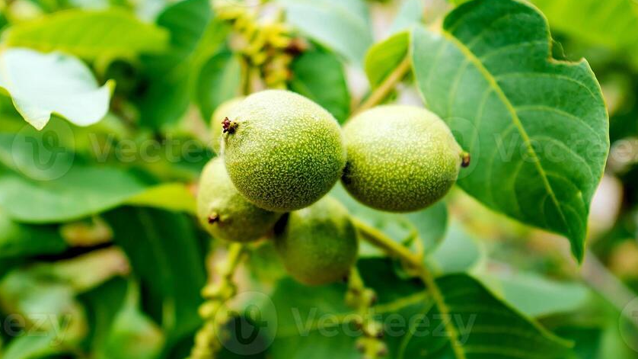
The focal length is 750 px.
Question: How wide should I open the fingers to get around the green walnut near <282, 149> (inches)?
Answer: 1.1 in.

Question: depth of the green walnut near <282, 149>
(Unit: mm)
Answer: 170 mm.

